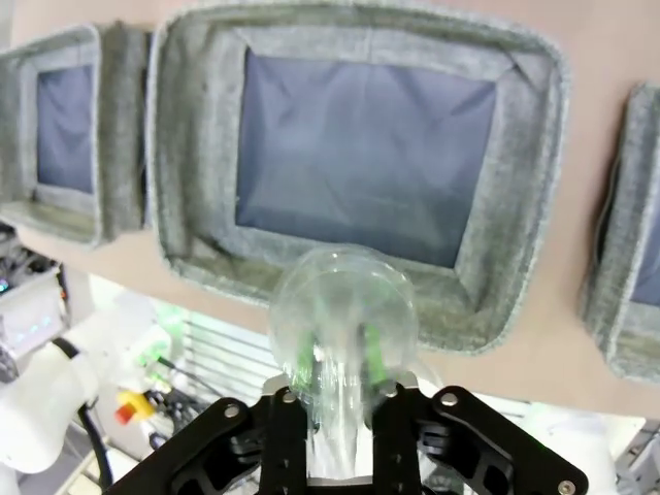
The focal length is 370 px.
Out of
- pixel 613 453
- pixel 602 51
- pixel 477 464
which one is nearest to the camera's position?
pixel 477 464

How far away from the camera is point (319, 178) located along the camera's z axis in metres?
0.315

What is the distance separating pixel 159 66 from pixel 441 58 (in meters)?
0.210

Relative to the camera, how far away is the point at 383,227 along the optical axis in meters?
0.314

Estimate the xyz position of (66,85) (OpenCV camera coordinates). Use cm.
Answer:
(-32.7, -21.4, 35.7)

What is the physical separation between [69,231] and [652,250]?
58.1cm

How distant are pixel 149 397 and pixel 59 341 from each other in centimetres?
28.3

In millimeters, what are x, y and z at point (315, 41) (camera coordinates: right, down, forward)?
(-11, -170, 267)

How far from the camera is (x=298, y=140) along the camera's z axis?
0.307 metres

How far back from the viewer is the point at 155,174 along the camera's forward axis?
27.1 centimetres

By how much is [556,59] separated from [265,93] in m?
0.227

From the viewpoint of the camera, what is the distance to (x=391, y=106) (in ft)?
0.905

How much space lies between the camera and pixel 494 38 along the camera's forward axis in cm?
19.3

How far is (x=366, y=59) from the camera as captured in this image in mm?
265

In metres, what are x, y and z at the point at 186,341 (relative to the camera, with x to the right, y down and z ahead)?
(-0.255, 0.153, 0.636)

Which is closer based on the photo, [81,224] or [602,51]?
[602,51]

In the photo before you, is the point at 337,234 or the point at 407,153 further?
the point at 337,234

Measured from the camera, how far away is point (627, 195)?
0.693 feet

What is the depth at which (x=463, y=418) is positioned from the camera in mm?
88

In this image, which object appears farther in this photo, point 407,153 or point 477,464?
point 407,153

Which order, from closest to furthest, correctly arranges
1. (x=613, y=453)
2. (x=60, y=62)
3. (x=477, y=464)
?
(x=477, y=464)
(x=60, y=62)
(x=613, y=453)

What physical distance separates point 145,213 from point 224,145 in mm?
125

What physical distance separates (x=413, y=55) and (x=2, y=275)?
2.322 metres
